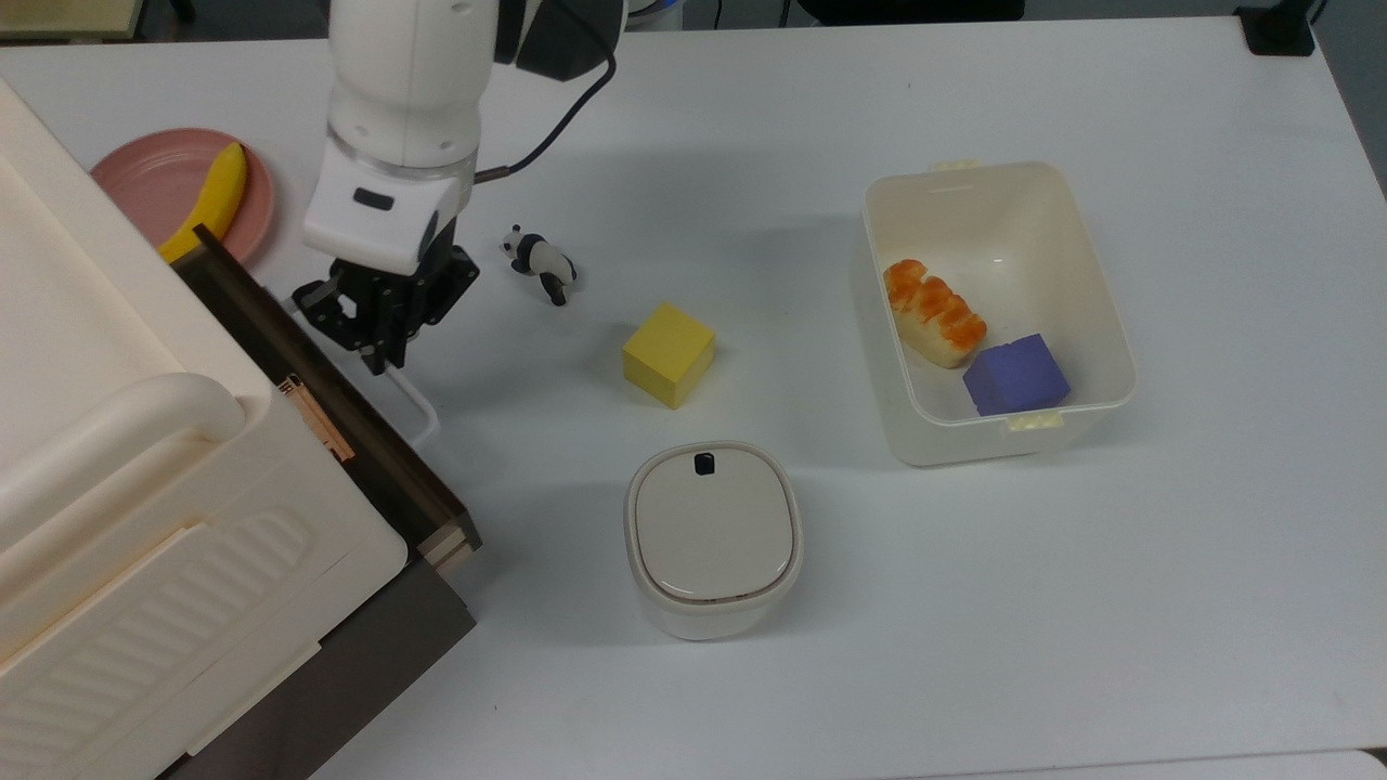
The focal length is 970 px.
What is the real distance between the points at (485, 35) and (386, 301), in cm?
22.1
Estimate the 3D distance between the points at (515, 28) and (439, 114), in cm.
8.9
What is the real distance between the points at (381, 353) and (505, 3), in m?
0.278
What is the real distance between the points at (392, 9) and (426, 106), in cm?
5.5
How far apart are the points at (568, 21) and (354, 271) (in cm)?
21.2
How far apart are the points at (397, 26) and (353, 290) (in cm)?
21.5
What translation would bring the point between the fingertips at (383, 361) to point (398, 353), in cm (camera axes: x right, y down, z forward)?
1.6, -0.5, -1.5
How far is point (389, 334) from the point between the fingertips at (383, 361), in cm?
2.9
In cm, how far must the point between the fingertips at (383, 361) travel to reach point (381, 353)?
3.0
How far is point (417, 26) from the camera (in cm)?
48.0
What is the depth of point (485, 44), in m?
0.513
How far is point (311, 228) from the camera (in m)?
0.534
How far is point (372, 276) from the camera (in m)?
0.623
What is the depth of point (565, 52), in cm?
59.2
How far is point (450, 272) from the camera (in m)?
0.703
